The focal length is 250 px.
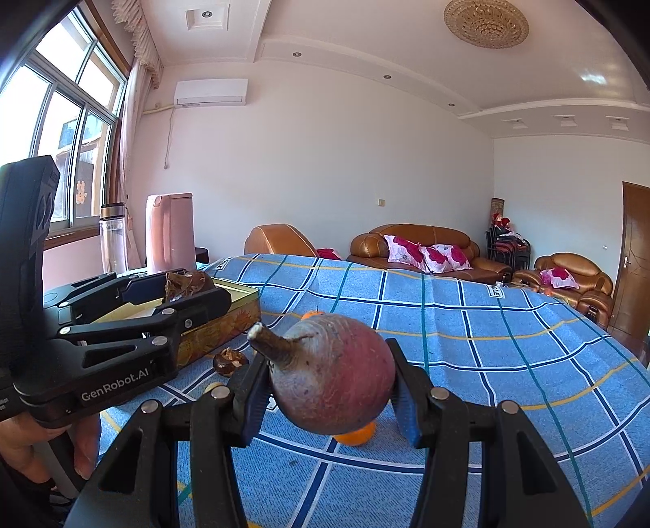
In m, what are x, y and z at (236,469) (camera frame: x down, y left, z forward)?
(0.140, 0.067, 0.135)

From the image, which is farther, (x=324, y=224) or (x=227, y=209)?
(x=324, y=224)

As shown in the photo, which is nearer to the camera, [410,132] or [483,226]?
[410,132]

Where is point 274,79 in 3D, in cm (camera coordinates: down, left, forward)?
(-225.2, 60.6, 208.9)

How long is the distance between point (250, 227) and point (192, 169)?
916 millimetres

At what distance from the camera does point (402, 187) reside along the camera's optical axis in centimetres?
300.2

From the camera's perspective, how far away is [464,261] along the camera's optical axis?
2750 mm

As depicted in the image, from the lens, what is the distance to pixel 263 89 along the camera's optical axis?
6.878 ft

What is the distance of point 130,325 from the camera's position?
0.287ft

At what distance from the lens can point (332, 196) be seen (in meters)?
2.73

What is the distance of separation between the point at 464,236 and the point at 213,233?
10.777 ft

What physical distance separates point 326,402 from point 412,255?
2544mm

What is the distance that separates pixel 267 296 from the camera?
1.535 ft

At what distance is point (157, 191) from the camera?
204.0 cm

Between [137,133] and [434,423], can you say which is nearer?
[434,423]

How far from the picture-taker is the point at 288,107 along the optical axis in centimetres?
226.4

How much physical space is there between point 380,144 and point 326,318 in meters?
3.23
